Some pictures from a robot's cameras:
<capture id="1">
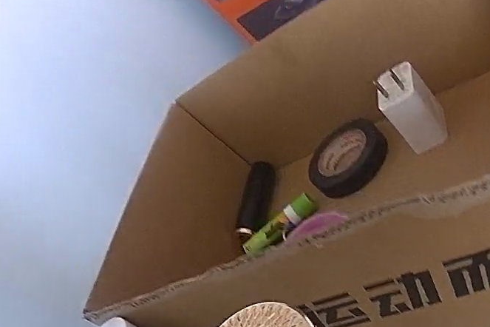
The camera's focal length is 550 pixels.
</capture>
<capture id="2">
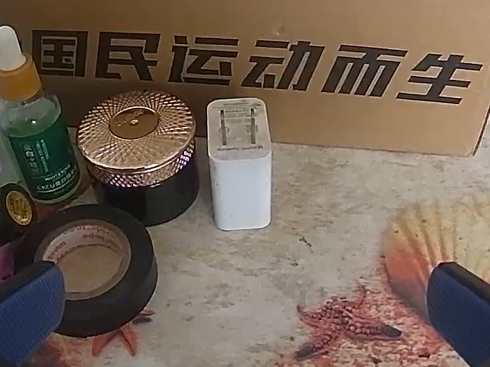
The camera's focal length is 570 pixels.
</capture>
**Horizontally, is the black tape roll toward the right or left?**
left

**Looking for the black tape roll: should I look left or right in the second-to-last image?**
right

